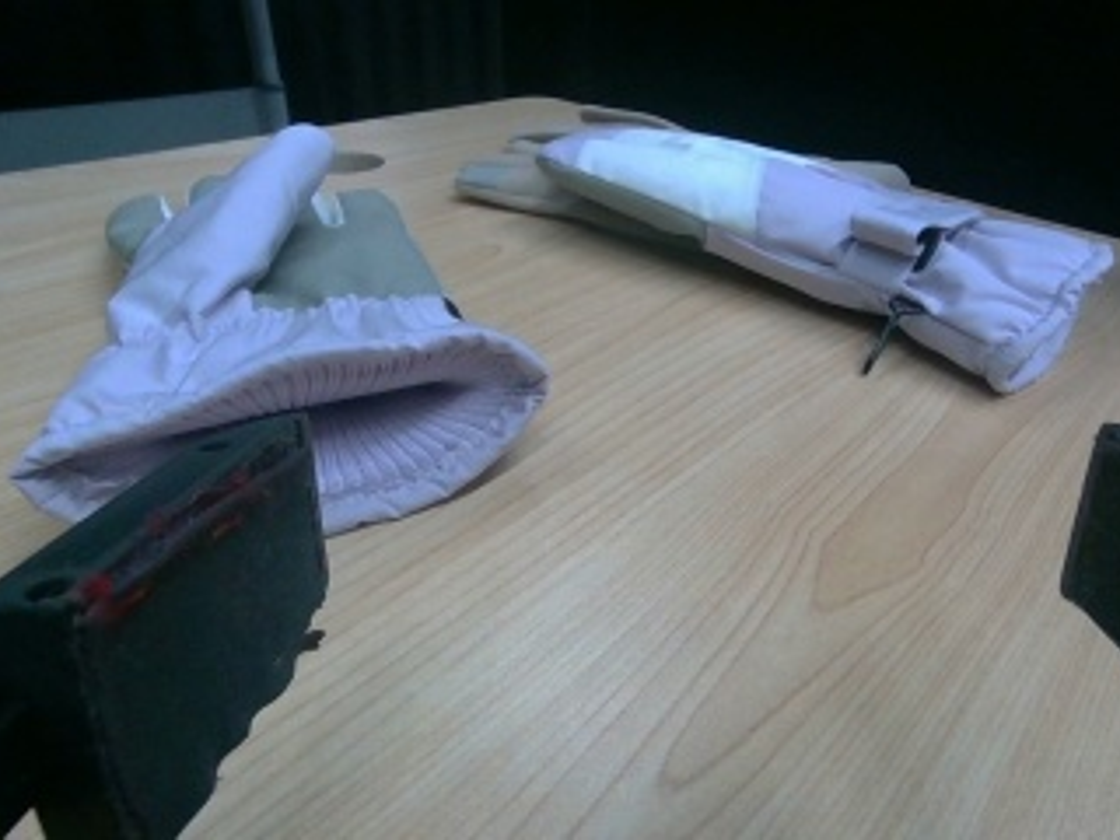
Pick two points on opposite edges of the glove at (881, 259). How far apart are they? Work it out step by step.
Real size: about 23.3 cm
Edges: (542, 143), (1069, 324)
Size in the image = sqrt((1069 - 542)^2 + (324 - 143)^2) = 557 px
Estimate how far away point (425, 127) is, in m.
0.544
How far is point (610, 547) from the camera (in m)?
0.189
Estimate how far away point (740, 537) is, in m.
0.195
